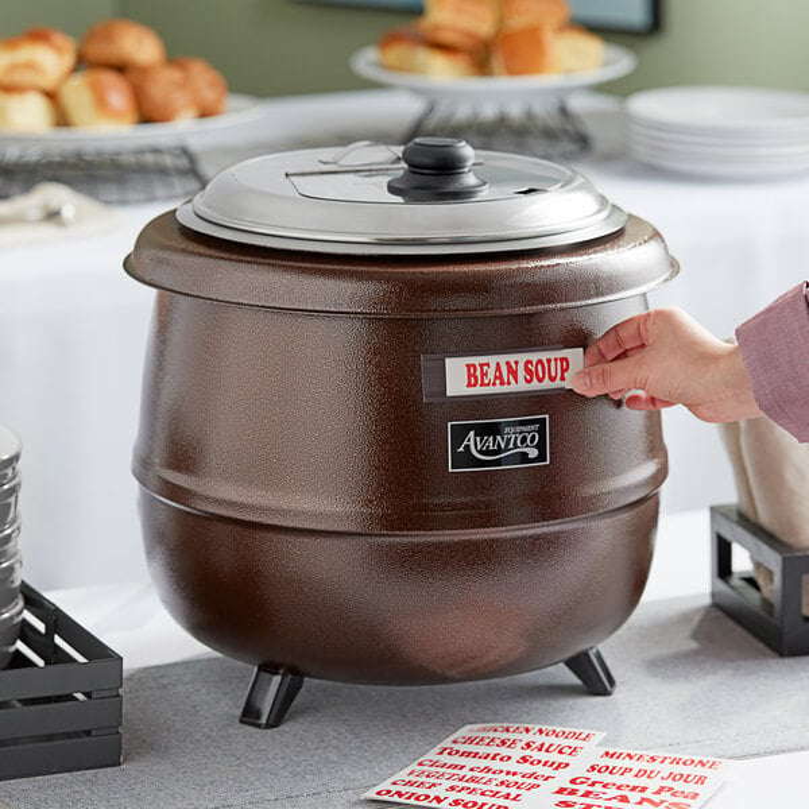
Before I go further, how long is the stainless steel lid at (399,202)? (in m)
0.28
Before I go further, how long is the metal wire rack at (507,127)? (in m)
0.21
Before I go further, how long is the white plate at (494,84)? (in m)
0.31
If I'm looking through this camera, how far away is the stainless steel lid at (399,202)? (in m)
1.48
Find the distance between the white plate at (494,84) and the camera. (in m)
2.60
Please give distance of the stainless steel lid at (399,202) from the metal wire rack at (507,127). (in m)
1.45
